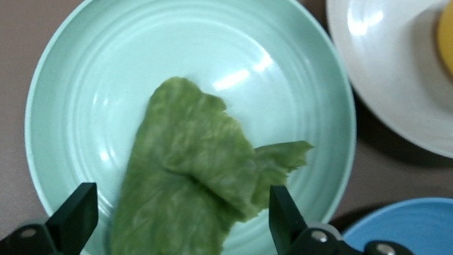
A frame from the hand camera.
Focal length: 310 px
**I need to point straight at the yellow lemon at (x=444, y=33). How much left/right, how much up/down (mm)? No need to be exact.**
right 182; up 93

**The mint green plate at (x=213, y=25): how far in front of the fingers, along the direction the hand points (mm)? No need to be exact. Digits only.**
61

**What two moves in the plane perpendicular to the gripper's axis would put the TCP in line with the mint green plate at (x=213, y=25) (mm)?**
right 18; up 99

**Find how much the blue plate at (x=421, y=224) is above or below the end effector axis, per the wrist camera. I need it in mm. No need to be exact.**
down 35

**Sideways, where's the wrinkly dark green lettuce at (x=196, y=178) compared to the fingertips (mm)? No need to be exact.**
right 6

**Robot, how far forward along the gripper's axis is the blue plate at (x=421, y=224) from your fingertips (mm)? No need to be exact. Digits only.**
38

